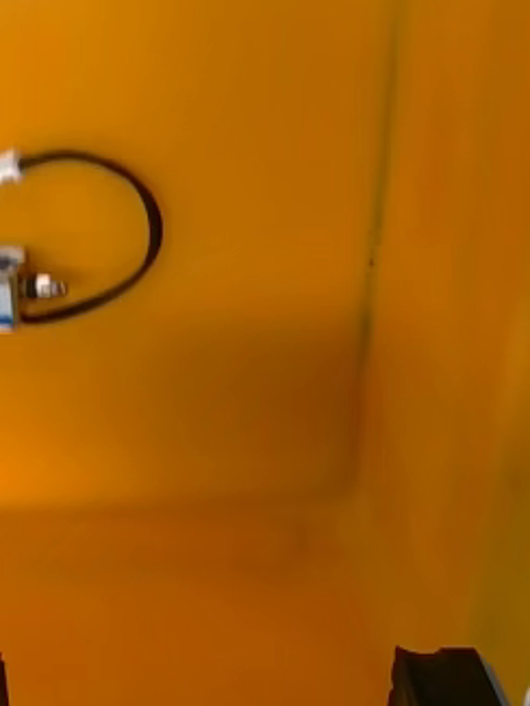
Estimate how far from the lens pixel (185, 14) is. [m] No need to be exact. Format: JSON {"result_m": 0.17}
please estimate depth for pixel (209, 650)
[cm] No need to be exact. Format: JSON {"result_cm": 19}
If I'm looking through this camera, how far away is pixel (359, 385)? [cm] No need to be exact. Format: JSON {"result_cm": 21}
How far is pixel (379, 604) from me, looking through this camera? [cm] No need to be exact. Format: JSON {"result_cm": 20}
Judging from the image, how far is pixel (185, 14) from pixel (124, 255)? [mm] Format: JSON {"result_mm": 54}
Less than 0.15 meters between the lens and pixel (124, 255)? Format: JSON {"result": false}
